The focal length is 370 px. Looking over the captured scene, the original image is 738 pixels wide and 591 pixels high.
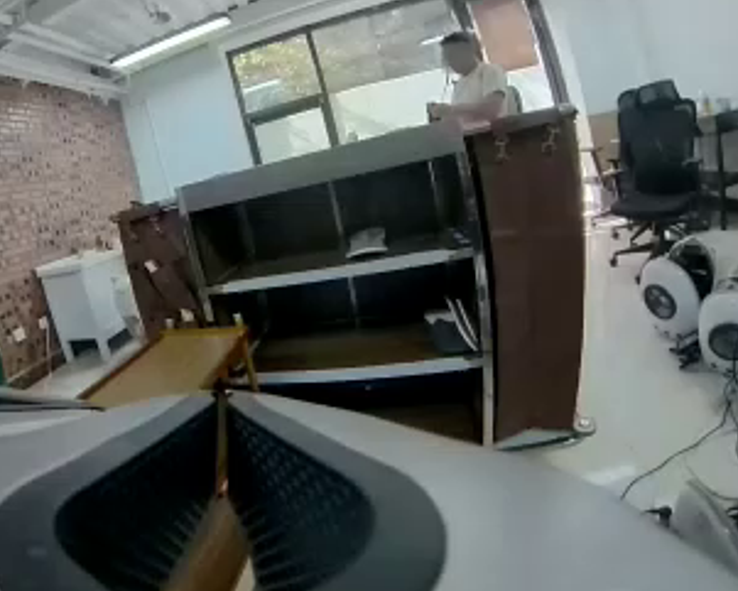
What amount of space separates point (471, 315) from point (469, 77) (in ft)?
5.55

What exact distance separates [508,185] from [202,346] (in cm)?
87.1

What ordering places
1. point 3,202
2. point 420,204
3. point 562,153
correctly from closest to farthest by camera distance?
1. point 562,153
2. point 420,204
3. point 3,202

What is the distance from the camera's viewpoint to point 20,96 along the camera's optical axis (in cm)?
174.0

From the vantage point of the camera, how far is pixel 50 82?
203.4 centimetres

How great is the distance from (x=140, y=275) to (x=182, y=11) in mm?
3194

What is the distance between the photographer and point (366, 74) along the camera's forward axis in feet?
11.79

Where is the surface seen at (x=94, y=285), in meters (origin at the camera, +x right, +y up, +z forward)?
(-1.927, -0.009, 2.176)

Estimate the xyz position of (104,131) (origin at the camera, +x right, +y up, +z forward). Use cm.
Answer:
(-264.7, 166.3, 286.6)

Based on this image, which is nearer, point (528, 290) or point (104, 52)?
point (528, 290)

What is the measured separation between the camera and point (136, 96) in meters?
3.19

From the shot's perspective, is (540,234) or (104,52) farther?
(104,52)

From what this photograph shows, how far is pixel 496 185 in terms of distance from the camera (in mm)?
919

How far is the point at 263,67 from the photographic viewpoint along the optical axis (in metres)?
3.43

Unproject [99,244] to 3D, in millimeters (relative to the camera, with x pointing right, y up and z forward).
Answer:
(-2442, 396, 2775)

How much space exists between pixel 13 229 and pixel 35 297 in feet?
1.83

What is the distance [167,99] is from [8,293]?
2.75 meters

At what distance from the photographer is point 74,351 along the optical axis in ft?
7.62

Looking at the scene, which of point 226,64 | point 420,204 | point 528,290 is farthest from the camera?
point 226,64

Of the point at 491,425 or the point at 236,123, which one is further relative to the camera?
the point at 236,123

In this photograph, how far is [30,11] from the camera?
4.585 ft

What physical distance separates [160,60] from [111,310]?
2.91 m

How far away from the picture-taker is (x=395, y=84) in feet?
11.98
